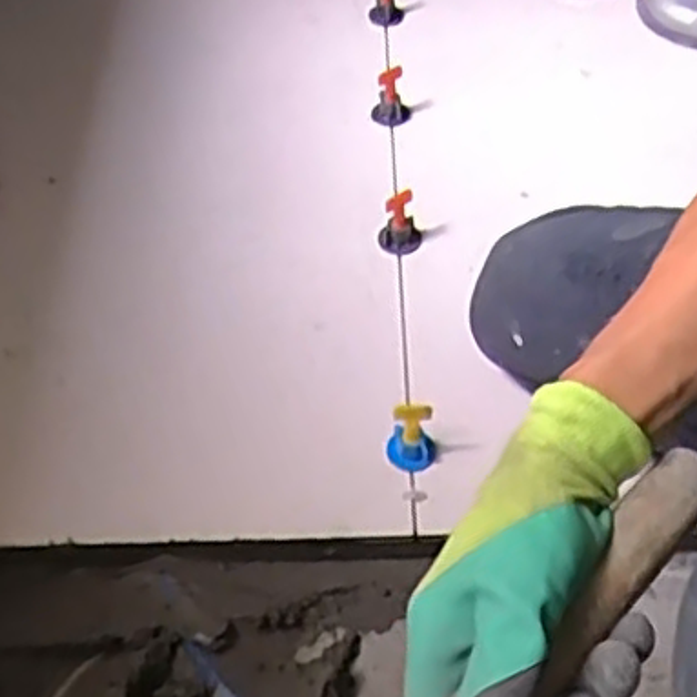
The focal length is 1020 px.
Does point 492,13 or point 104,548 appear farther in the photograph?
point 492,13

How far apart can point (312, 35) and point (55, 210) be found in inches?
11.69

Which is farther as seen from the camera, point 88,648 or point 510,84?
point 510,84

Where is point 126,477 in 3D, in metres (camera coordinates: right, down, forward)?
(-0.149, 0.087, 0.690)

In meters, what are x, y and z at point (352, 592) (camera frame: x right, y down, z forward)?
(0.002, 0.159, 0.669)

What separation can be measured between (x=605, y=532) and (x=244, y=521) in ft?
0.985

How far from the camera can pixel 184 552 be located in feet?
2.223

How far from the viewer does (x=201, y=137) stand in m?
0.882

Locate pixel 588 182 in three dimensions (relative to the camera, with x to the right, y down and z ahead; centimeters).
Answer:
(20.0, -13.8, 83.9)

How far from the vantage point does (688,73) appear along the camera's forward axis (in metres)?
0.893

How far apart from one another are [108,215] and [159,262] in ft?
0.217

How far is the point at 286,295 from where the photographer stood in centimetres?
79.1

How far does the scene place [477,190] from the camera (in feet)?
2.722

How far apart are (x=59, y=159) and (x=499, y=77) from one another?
399mm

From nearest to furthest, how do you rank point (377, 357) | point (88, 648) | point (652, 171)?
point (88, 648) → point (377, 357) → point (652, 171)

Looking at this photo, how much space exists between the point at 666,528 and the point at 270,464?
32.6 cm

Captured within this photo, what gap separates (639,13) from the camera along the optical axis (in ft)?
3.081

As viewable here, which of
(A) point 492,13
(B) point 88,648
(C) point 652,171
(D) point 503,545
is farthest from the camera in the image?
(A) point 492,13

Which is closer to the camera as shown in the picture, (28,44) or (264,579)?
(264,579)

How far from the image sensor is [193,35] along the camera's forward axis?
0.941m

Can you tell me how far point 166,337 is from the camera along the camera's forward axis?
764mm

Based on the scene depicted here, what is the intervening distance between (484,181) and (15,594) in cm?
47.2

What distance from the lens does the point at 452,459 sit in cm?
68.6
